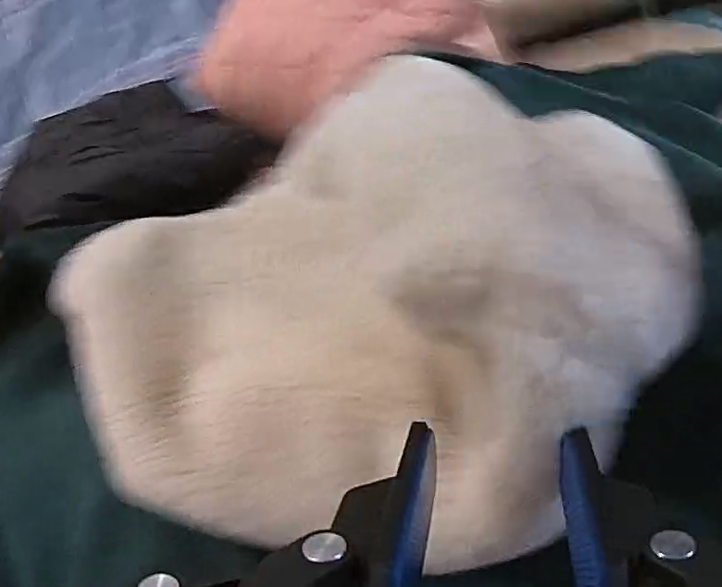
[request] Work out how far the point at (34, 454) is from the camera's viewpoint. (Unit: inches)
[reply] 10.1 inches
[request] At what distance from the camera does the point at (476, 534) appear (inches)?
[reply] 5.8 inches
[request] I'd like to know how much farther the point at (675, 106) is than the point at (181, 529) from where the camera is. (Unit: inches)
[reply] 4.3 inches
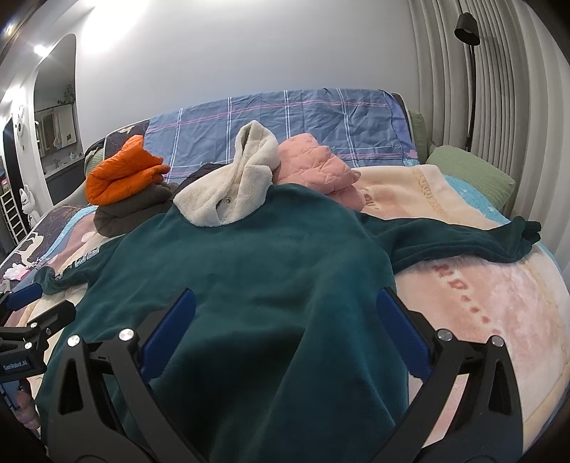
[request] Work out how far the point at (378, 111) is from the camera's viewpoint. (Unit: inches)
[reply] 38.8 inches
[request] At what distance from the camera does the point at (305, 53) appear (inches)?
[reply] 39.5 inches
[request] I'd like to know how much farther the point at (413, 232) is than the point at (258, 391) from where the camera is. (Unit: inches)
[reply] 7.0 inches
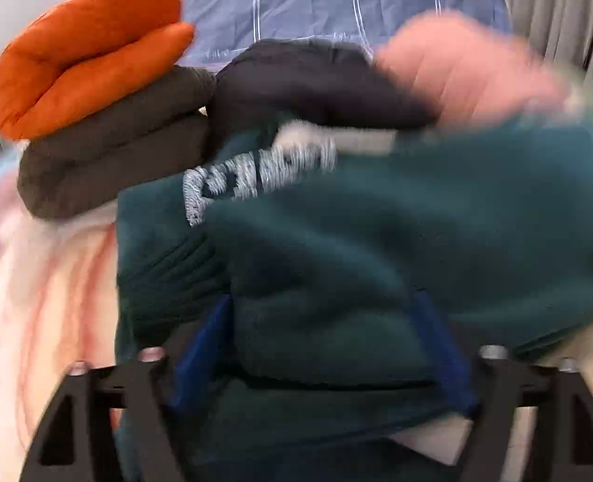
[request] Work out how far the point at (300, 109) is from the camera's viewpoint. (Unit: inches)
[reply] 9.1 inches
[request] At what distance from the camera does the point at (133, 265) appear (inches)?
[reply] 5.0 inches
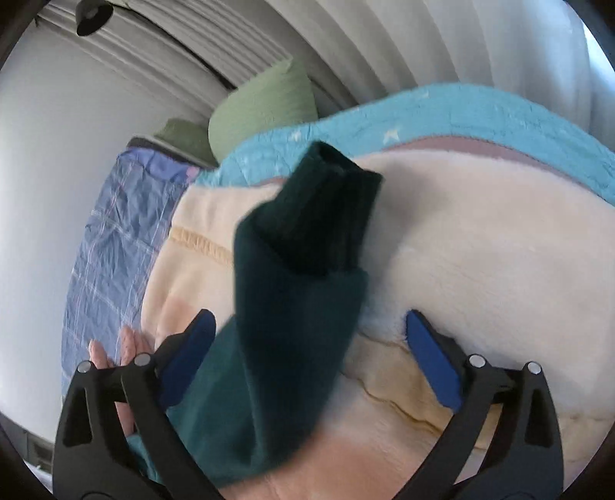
[request] Work out how far the point at (175, 206) is from the camera's viewpoint. (Unit: inches)
[reply] 31.1 inches
[request] At what distance from the camera does the point at (325, 80) appear (inches)?
[reply] 22.8 inches
